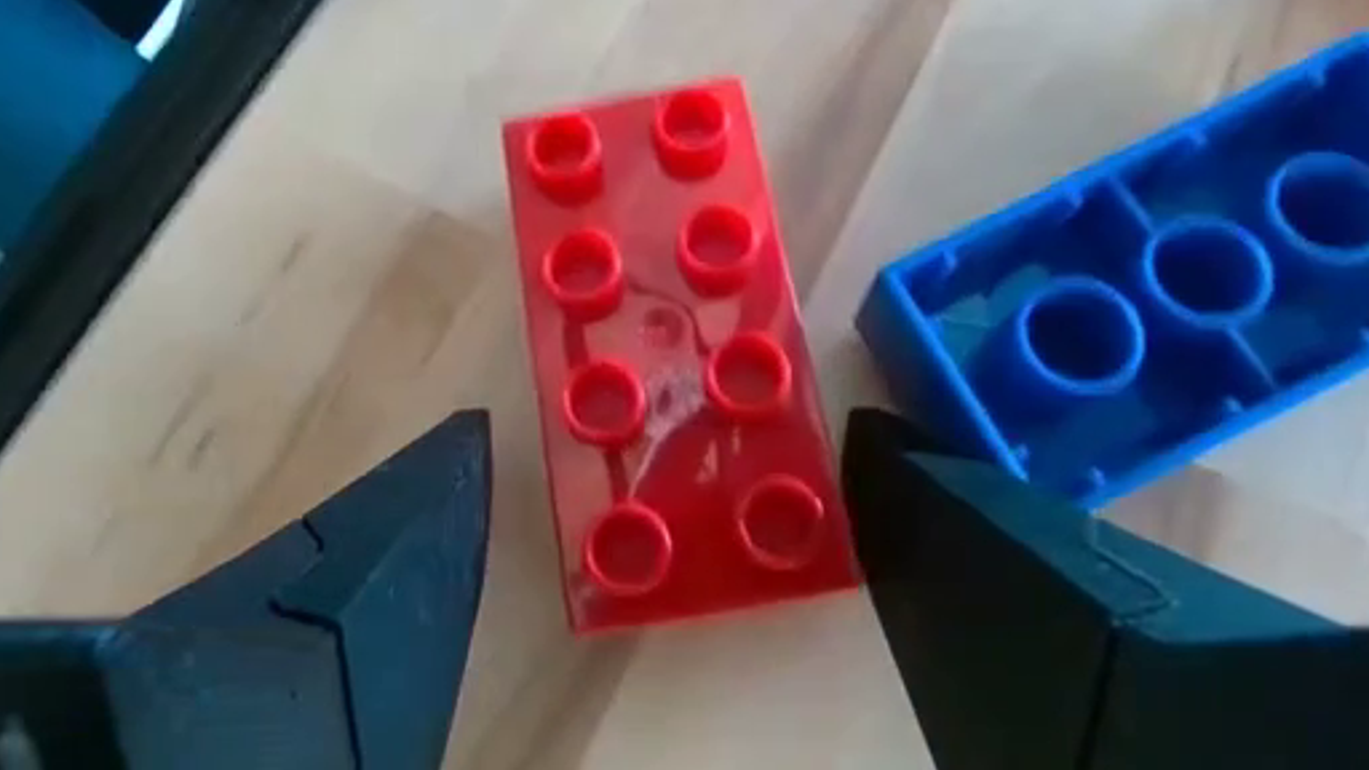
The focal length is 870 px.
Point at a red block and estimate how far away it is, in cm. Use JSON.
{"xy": [701, 522], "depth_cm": 9.2}
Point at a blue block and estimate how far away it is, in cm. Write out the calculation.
Location: (1207, 276)
Opposite edges: (1115, 152), (1250, 422)
Apparent size = sqrt((1250 - 1115)^2 + (422 - 152)^2) = 302 px
Actual size ≈ 3.2 cm
Depth = focal length * actual size / apparent size = 870 * 3.2 / 302 = 9.2 cm
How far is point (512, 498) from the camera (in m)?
0.116
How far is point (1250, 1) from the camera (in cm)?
12.5
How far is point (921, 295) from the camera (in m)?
0.104
